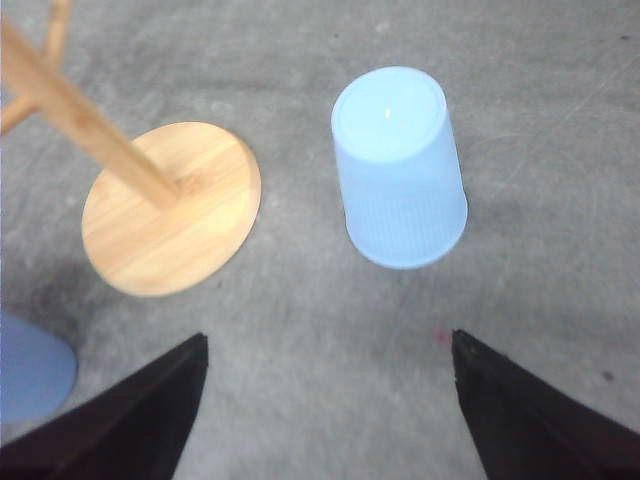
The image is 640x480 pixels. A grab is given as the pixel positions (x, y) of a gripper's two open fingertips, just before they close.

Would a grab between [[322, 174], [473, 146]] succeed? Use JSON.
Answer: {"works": true}

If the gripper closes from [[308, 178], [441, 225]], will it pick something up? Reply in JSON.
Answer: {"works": false, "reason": "slips"}

